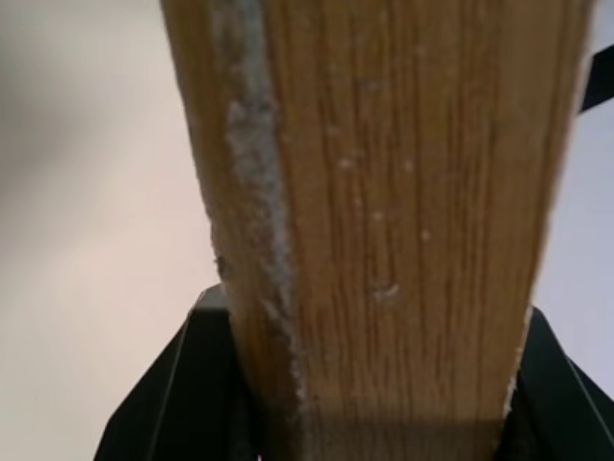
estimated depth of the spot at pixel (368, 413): 0.063 meters.
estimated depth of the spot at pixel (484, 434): 0.064 meters.
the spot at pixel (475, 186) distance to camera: 0.055 meters.
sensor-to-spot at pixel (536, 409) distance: 0.062 meters.
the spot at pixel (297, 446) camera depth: 0.068 meters.
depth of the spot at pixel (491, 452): 0.066 meters.
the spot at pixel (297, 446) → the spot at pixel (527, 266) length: 0.033 meters.
